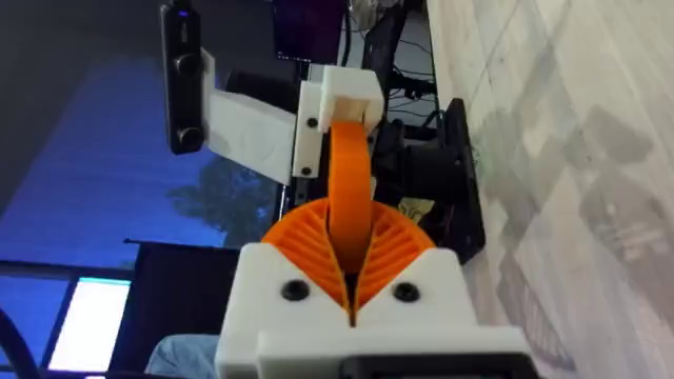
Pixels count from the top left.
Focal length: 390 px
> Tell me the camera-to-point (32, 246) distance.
Around 2.15 meters.
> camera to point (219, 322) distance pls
Around 1.75 meters.
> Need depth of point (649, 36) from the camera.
Around 0.22 meters.
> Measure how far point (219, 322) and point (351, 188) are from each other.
Around 1.79 meters.
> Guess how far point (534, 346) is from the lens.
Around 0.29 meters.
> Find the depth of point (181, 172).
Around 2.46 meters.
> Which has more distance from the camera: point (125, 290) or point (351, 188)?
Point (125, 290).
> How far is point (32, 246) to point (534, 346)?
Around 2.65 meters.
